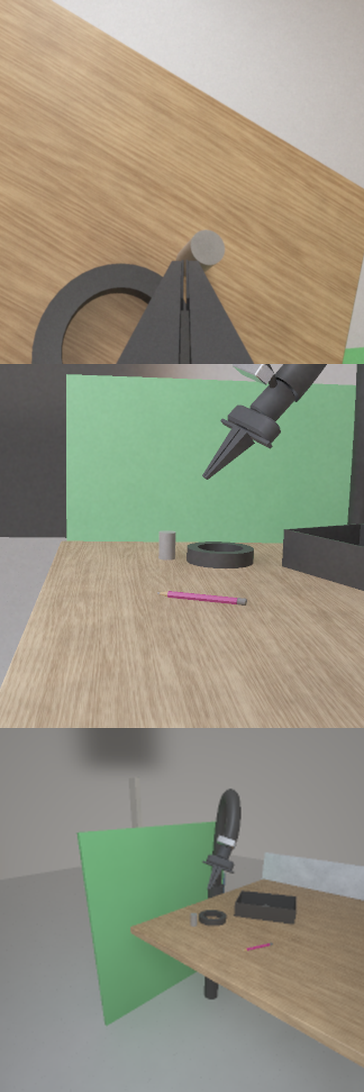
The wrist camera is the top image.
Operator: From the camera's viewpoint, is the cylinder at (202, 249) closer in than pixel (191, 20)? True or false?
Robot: True.
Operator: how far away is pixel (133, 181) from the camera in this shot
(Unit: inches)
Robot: Roughly 13.3in from the viewpoint.
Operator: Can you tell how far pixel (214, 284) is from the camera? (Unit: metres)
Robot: Maybe 0.313m.
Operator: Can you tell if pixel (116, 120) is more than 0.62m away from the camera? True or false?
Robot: False.
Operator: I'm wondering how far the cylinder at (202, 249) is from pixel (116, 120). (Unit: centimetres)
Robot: About 16.6cm.
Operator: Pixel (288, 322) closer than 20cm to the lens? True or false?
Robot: False.
